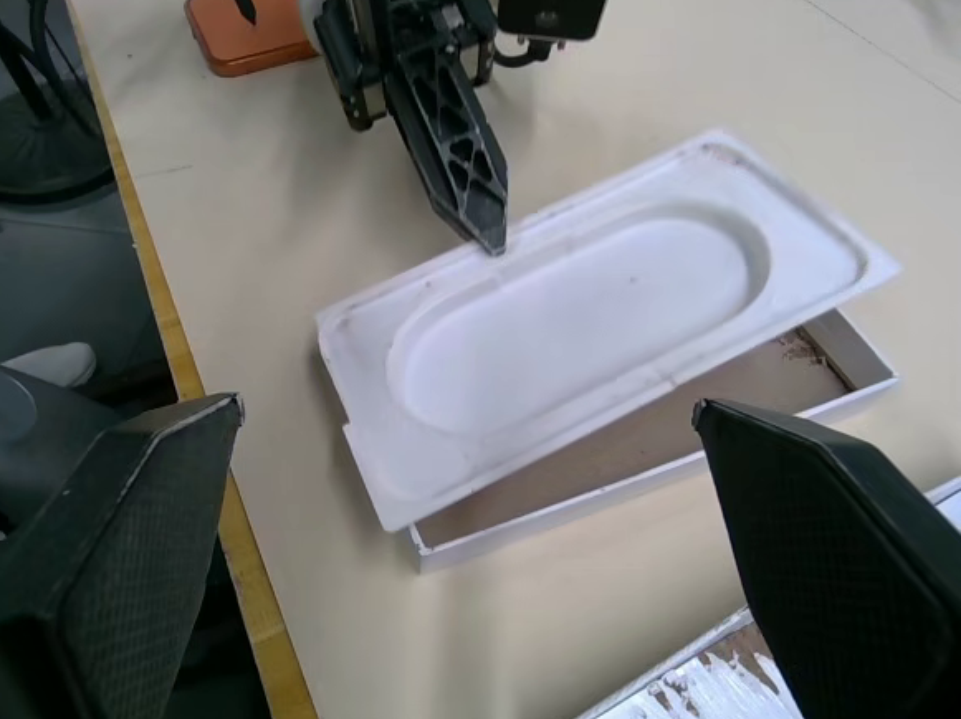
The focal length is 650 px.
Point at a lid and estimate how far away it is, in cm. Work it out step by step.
Position in the image: (477, 362)
Endpoints: (344, 429), (805, 198)
Size in the image = √((805 - 344)² + (429 - 198)²) = 516 px
True size ≈ 18.5 cm
Distance from the camera = focal length × true size / size in the image = 650 × 18.5 / 516 = 23.3 cm
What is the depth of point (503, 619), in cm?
19.7
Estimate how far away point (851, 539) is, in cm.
6.5
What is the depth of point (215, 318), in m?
0.27
